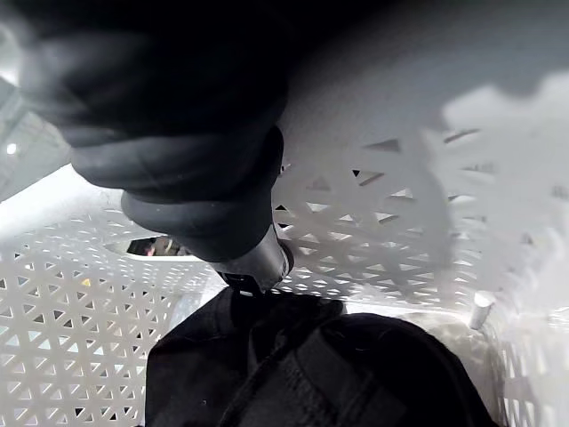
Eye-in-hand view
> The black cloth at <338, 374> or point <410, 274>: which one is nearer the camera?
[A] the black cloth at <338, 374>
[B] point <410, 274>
A
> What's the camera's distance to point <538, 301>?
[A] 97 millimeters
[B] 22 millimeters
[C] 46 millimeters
A
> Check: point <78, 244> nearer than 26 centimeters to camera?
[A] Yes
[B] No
A
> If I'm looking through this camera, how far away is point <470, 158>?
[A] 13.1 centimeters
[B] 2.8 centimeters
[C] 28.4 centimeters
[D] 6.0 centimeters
D
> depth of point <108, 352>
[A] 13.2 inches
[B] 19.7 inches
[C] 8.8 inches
C
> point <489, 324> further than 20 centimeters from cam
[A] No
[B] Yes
A
